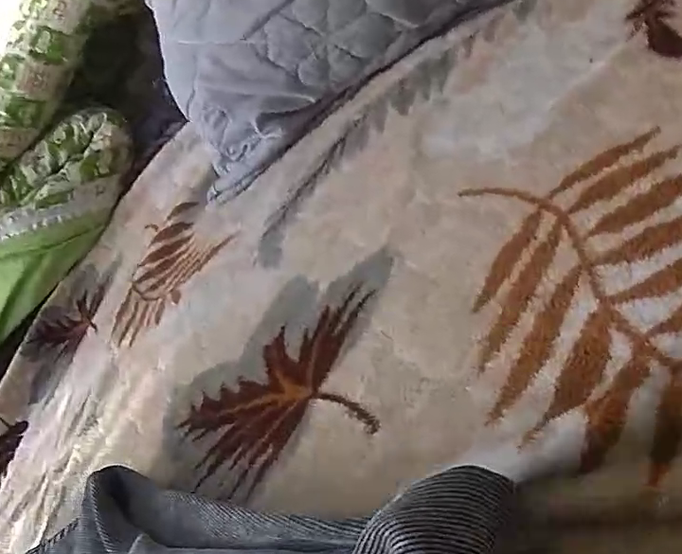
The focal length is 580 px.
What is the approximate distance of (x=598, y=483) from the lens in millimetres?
124

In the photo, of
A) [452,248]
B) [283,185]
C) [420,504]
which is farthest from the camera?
[283,185]

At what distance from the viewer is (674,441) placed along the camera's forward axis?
0.117 m

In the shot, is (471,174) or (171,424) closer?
(471,174)

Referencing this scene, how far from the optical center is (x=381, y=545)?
0.118 metres

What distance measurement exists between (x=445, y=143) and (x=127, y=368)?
0.253 m

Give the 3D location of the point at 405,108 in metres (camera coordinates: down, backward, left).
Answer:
(-0.096, -0.317, -0.033)

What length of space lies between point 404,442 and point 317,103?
28.1cm

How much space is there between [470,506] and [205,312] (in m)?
0.254

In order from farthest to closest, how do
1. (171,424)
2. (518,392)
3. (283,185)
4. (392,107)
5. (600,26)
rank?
1. (283,185)
2. (392,107)
3. (171,424)
4. (600,26)
5. (518,392)

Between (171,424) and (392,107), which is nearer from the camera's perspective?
(171,424)

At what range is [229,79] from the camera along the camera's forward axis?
1.258 ft

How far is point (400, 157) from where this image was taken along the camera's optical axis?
0.956 feet

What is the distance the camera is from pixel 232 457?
0.780 ft

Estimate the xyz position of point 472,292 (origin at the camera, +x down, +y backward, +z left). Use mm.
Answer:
(5, -200, -45)

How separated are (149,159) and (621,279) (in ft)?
1.733

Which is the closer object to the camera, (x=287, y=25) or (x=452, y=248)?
(x=452, y=248)

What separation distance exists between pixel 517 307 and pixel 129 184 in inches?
19.98

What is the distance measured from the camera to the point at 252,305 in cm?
30.6

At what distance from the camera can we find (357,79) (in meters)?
0.381

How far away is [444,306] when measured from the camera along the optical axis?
0.205 metres

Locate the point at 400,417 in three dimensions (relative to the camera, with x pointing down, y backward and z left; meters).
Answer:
(0.046, -0.186, -0.019)

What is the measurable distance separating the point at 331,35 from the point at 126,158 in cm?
31.7
